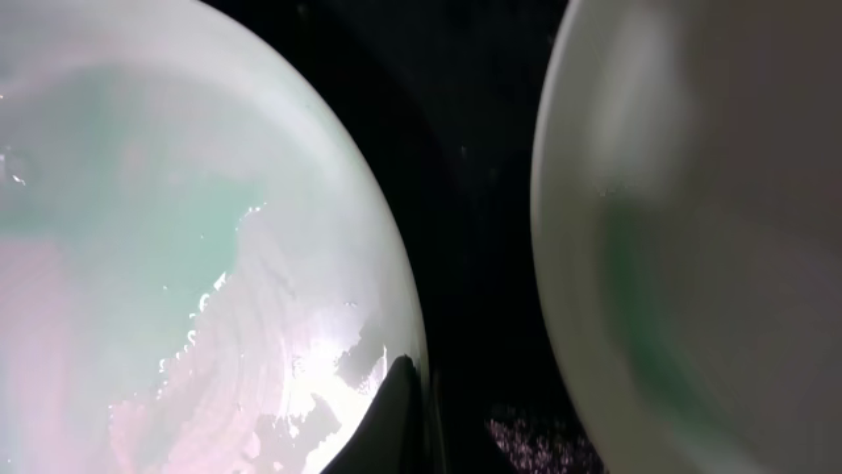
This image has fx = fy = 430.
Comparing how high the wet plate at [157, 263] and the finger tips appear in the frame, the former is higher.
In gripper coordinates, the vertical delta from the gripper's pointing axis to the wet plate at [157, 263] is 13 millimeters up.
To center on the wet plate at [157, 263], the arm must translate left.
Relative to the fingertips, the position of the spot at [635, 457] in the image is lower.
